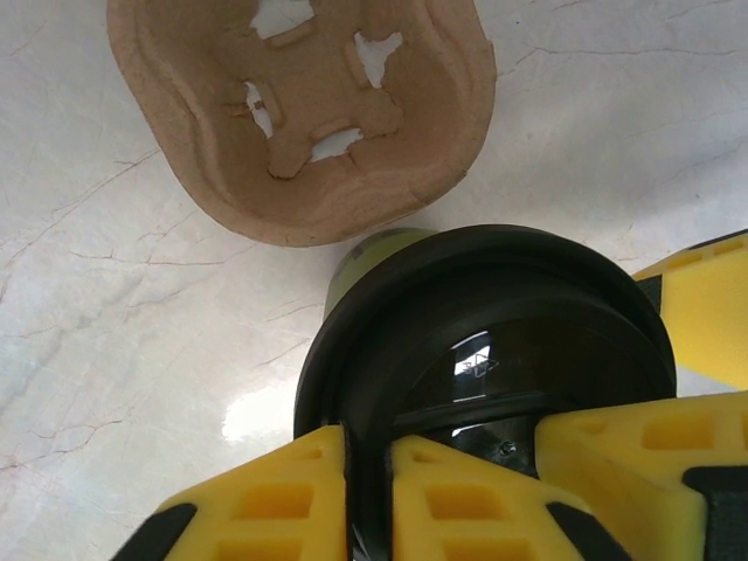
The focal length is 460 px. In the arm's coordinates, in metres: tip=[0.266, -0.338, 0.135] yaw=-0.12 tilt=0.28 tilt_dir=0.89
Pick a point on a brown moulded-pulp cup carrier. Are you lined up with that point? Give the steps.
Brown moulded-pulp cup carrier: at (297, 116)
Where the gripper would land: (371, 455)
Offset right in the picture ≈ -0.011 m
Offset up in the picture ≈ 0.079 m
Picture right, in the arm's axes = (cos(yaw), sin(yaw)) = (cos(-0.12), sin(-0.12)) = (0.993, -0.120)
Picture up, in the arm's axes = (-sin(yaw), cos(yaw)) = (0.120, 0.993)
Move = offset right * picture right + offset up * picture up = -0.011 * (0.993, -0.120) + 0.079 * (0.120, 0.993) = (-0.001, 0.080) m
Target = tip + move = (0.266, -0.338) + (-0.001, 0.080) = (0.265, -0.258) m
Distance to move = sqrt((-0.001)^2 + 0.080^2) = 0.080 m
Lined up (within 0.02 m)? 0.080 >= 0.02, so no
